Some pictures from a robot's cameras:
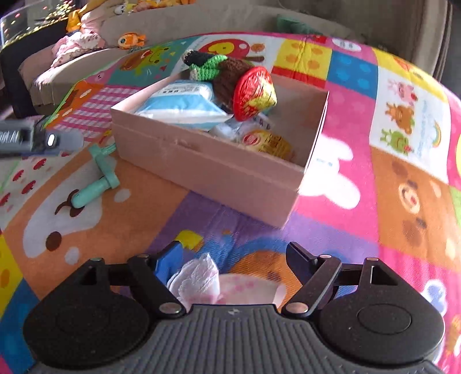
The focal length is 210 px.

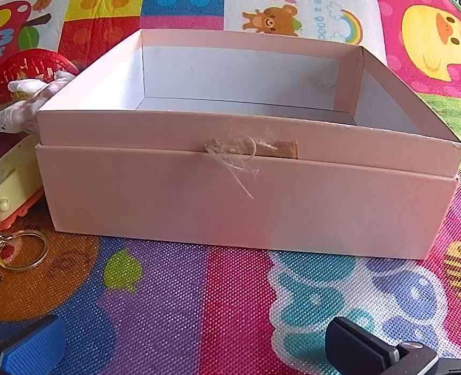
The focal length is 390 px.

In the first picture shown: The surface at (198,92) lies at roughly 8 inches from the camera.
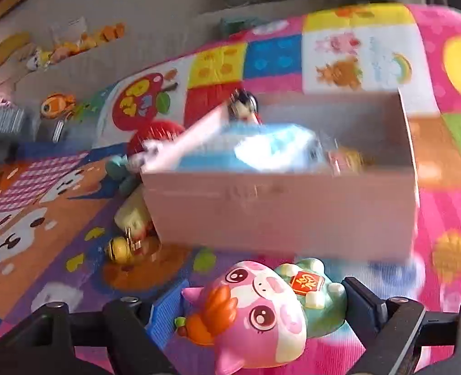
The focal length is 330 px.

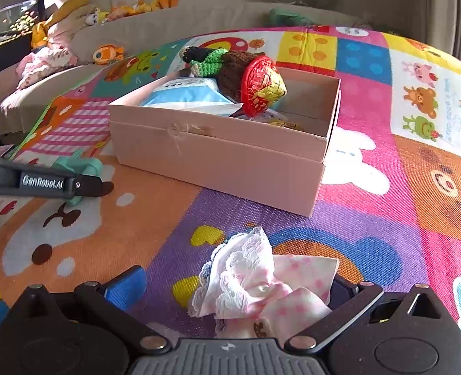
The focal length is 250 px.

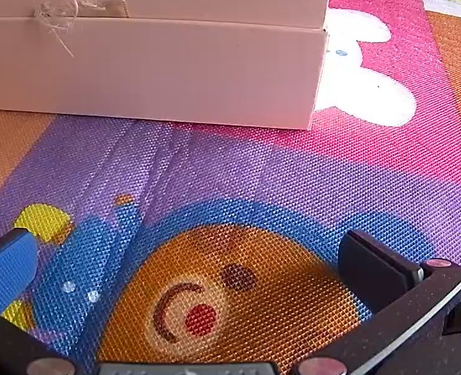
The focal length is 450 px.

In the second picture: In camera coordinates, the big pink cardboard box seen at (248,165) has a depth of 6 inches.
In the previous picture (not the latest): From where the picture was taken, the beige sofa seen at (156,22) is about 44 inches away.
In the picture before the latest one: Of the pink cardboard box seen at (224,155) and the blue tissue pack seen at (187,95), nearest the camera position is the pink cardboard box.
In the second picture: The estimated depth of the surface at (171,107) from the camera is 13 inches.
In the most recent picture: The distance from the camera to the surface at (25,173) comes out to 7 inches.
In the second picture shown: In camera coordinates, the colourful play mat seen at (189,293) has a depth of 7 inches.
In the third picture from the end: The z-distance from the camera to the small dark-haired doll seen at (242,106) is 15 inches.
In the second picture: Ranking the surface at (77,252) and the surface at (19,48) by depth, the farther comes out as the surface at (19,48).
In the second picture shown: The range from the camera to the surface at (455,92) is 17 inches.
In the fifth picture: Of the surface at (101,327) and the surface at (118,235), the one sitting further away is the surface at (118,235).
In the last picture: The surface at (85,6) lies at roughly 6 inches from the camera.
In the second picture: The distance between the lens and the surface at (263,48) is 13 inches.
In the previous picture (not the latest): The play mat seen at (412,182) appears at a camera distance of 9 inches.
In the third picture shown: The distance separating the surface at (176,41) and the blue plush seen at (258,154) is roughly 47 inches.
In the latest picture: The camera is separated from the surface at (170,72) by 7 inches.
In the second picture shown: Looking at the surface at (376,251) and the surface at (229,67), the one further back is the surface at (229,67).
